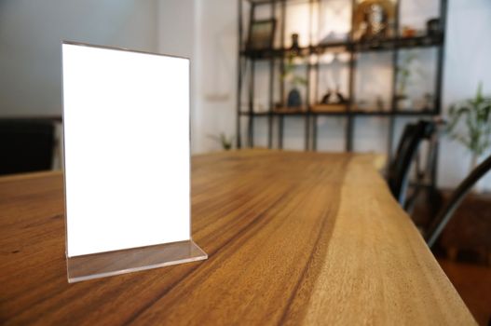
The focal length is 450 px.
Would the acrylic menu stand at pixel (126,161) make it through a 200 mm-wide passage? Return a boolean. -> True
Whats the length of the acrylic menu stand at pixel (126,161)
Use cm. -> About 22 cm
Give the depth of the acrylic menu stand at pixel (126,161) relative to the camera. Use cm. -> About 45 cm
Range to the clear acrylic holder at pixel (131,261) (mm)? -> About 442 mm
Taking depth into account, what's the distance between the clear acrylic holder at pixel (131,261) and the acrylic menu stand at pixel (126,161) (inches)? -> About 4 in
